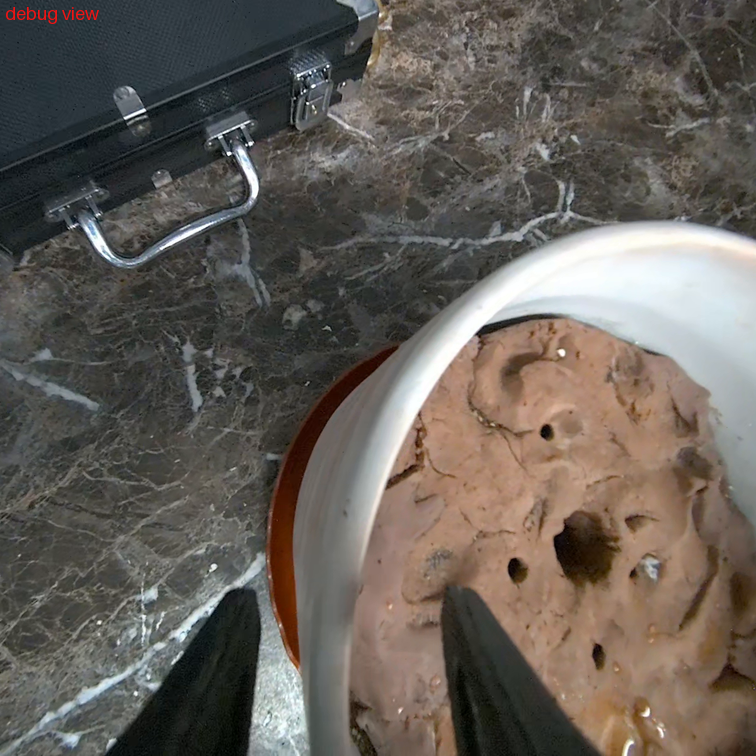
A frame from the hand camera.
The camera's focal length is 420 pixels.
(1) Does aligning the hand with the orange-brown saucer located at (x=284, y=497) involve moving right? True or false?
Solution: false
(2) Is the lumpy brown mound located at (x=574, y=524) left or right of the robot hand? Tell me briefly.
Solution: Right, judging by the image.
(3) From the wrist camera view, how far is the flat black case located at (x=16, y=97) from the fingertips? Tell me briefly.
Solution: Around 10.0 in to the flat black case located at (x=16, y=97).
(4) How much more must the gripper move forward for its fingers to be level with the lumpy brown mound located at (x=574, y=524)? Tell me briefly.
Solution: Still 2.3 in.
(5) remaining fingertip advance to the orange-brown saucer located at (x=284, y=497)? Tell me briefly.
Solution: Around 4.3 in to go.
